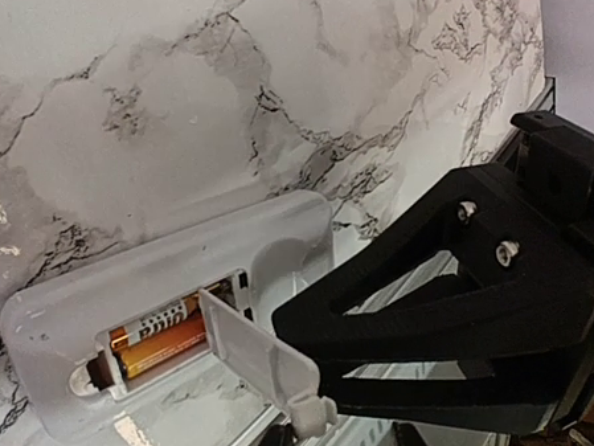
(1) How far from the surface at (254,312) is the surface at (422,383)? Answer in cm. A rough figure will do. Reply in plain English.
Solution: Around 6 centimetres, point to point.
(2) the depth at the surface at (1,236)? Answer in cm. A rough figure will do. Reply in plain English.
Solution: The depth is 10 centimetres.
(3) Please tell me the depth of the surface at (564,295) as seen from the camera. Answer in cm. A rough figure will do. Reply in plain English.
Solution: Its depth is about 9 centimetres.
(4) depth of the surface at (339,148)
Answer in cm. A rough figure will do. Reply in plain English.
Solution: About 21 centimetres from the camera.
(5) Q: distance between the surface at (425,393) and the surface at (339,148)? Answer in cm. A rough figure will do. Reply in plain English.
Solution: Approximately 12 centimetres.
(6) Quick check: how far is the surface at (60,368) from the surface at (564,295)? Answer in cm. A rough figure will do. Reply in plain English.
Solution: Looks like 13 centimetres.
